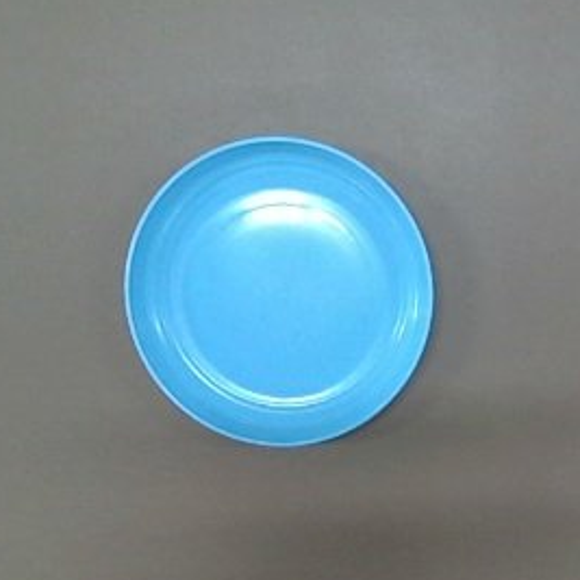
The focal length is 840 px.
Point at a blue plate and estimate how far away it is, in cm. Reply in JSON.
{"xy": [276, 266], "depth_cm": 55.2}
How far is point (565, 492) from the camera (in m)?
0.581
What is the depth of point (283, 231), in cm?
54.8
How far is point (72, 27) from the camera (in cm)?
53.5
